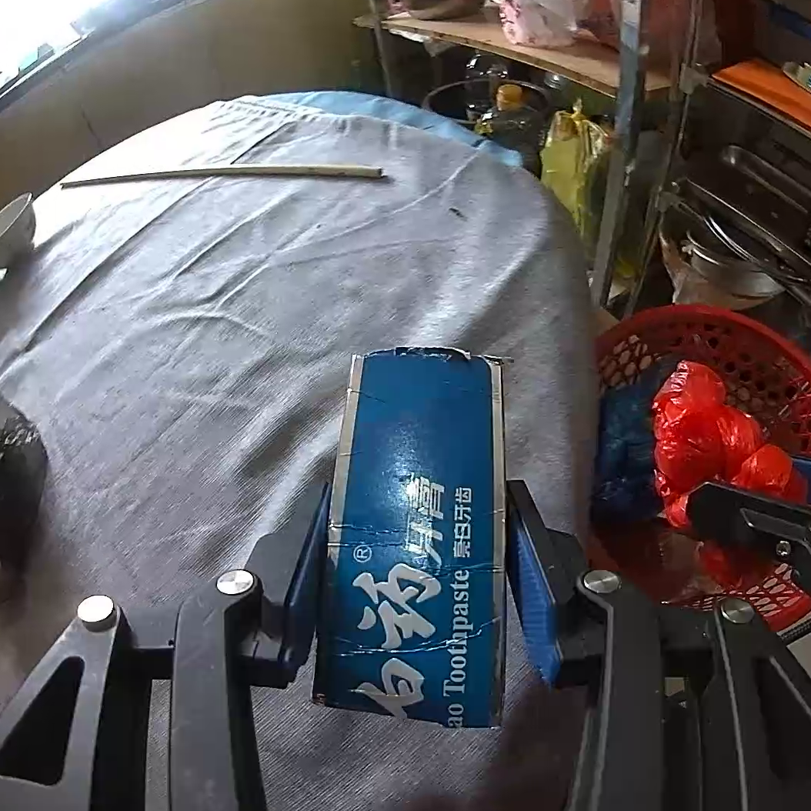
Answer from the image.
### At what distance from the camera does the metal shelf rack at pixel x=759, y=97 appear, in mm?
330 mm

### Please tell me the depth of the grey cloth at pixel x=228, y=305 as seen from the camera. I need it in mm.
304 mm

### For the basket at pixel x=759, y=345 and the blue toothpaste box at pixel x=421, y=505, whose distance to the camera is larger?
The basket

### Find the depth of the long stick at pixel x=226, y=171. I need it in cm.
41.6 cm

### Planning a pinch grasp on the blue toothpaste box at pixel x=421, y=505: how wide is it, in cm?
3.9 cm

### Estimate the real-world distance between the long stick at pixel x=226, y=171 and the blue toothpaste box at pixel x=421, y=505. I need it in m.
0.432 m

